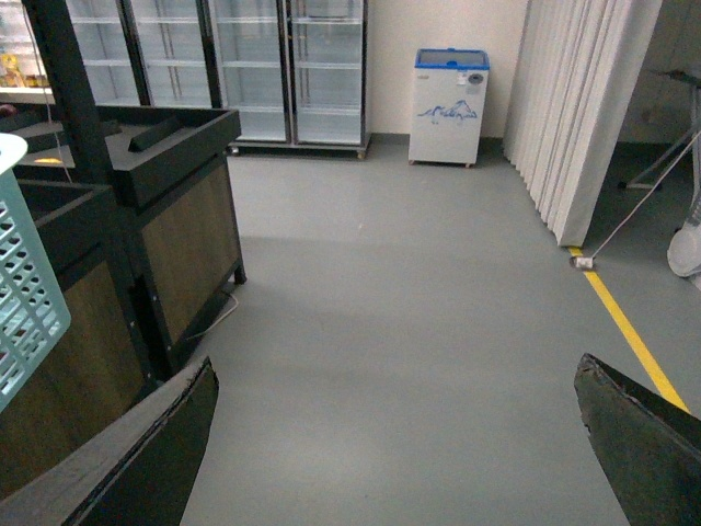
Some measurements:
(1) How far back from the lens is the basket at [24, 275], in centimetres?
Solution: 42.8 centimetres.
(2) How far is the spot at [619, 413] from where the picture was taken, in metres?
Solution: 0.084 metres.
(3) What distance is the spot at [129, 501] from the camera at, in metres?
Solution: 0.068 metres.
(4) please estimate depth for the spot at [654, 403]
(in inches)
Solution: 3.1 inches.
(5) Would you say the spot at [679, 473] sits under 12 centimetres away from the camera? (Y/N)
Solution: Y.
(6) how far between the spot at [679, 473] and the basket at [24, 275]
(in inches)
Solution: 20.5 inches.
